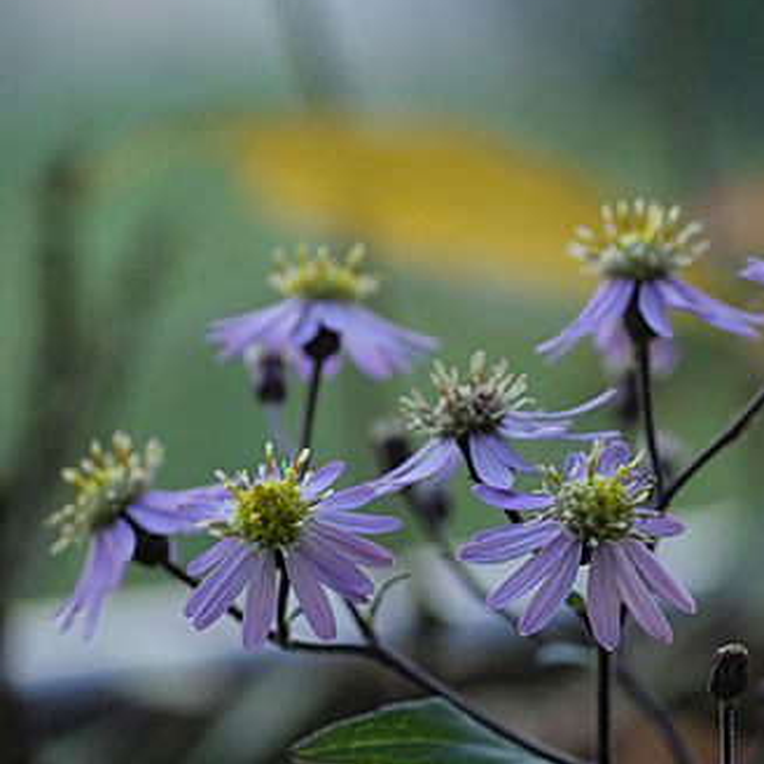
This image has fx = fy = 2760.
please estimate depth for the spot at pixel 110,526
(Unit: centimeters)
27.7

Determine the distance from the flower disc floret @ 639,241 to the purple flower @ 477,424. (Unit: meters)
0.031

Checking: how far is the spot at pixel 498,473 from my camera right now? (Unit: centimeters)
25.9

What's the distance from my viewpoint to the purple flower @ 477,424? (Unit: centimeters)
26.3

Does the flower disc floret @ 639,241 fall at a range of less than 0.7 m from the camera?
yes

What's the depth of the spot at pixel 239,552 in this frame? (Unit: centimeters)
25.3

